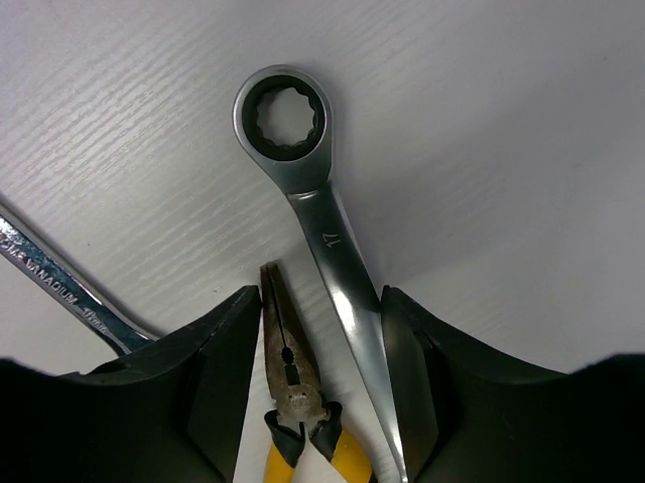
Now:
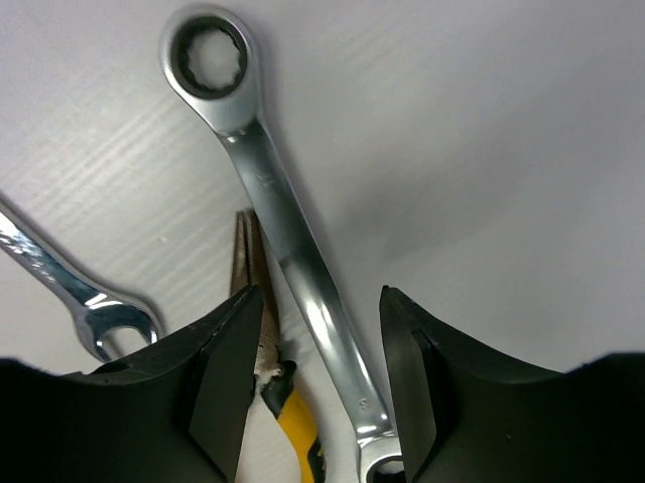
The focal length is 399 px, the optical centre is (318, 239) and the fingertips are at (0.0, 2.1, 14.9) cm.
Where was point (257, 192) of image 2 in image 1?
[324, 253]
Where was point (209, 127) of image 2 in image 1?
[277, 187]
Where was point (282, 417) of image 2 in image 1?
[335, 459]
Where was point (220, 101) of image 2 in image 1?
[291, 162]
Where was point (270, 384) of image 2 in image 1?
[318, 429]
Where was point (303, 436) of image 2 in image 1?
[359, 475]
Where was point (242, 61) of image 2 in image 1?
[317, 121]
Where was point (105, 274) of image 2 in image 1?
[157, 323]
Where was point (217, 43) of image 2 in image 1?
[291, 102]
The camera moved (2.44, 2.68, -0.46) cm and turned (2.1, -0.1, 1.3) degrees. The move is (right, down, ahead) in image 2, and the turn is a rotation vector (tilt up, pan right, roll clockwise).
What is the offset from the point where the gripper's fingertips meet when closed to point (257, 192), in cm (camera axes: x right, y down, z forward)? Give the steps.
Match in image 1: (324, 253)
Lens distortion: small
Without the rotation = (324, 253) rotated by (-2.1, 0.1, -1.3) degrees = (325, 268)
Parallax in y = 268 - 192 = 76 px
Pixels from centre = 268 - 239 = 29 px
Depth = (focal length * move down - pixels from centre * move ahead) / parallax = (399 * 2.68 - 29 * (-0.46)) / 76 = (1069.32 - (-13.34)) / 76 = 1082.66 / 76 = 14.2 cm
Right of the camera = (x - centre x) * depth / focal length = (257 - 318) * 14.2 / 399 = -2.2 cm
Down from the camera = (y - centre y) * depth / focal length = (192 - 239) * 14.2 / 399 = -1.7 cm
From the fingertips = (right, down, depth) - fingertips = (-2.2, -1.7, 14.2) - (0.0, 2.1, 14.9) = (-2.2, -3.8, -0.7) cm
Between the fingers? no
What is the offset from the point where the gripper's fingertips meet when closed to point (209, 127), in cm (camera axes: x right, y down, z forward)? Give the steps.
Match in image 1: (277, 187)
Lens distortion: small
Without the rotation = (277, 187) rotated by (-2.1, 0.1, -1.3) degrees = (277, 203)
Parallax in y = 203 - 127 = 76 px
Pixels from centre = 203 - 239 = -36 px
Depth = (focal length * move down - pixels from centre * move ahead) / parallax = (399 * 2.68 - (-36) * (-0.46)) / 76 = (1069.32 - 16.56) / 76 = 1052.76 / 76 = 13.9 cm
Right of the camera = (x - centre x) * depth / focal length = (209 - 318) * 13.9 / 399 = -3.8 cm
Down from the camera = (y - centre y) * depth / focal length = (127 - 239) * 13.9 / 399 = -3.9 cm
From the fingertips = (right, down, depth) - fingertips = (-3.8, -3.9, 13.9) - (0.0, 2.1, 14.9) = (-3.8, -6.0, -1.0) cm
Between the fingers? no
